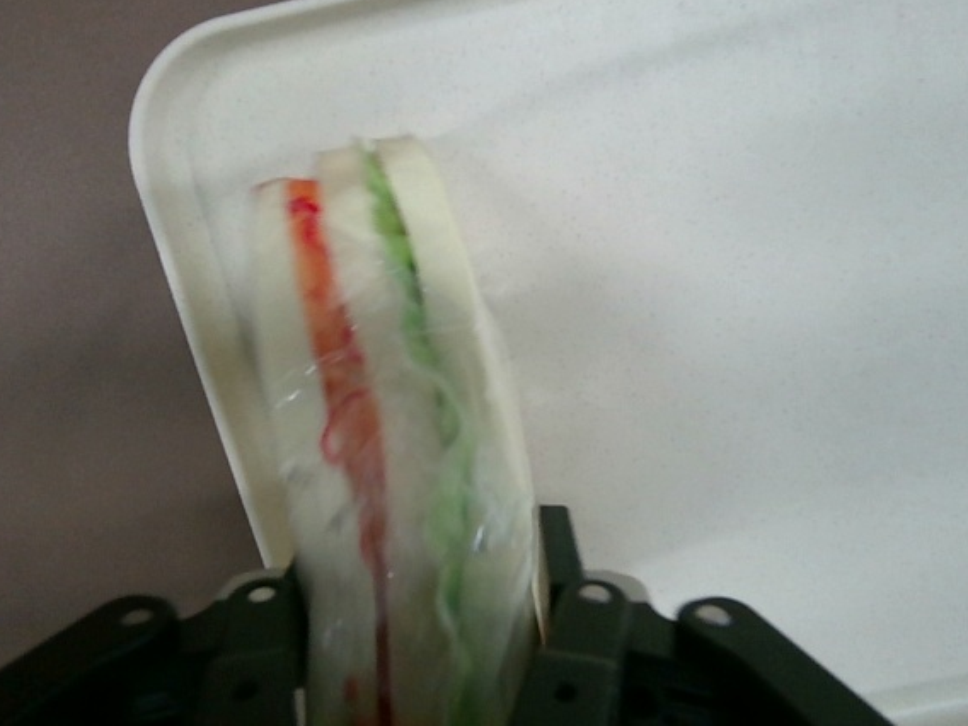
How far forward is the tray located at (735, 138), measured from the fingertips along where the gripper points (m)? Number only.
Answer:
0.035
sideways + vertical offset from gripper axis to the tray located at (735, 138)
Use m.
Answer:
0.078 to the right and 0.100 up
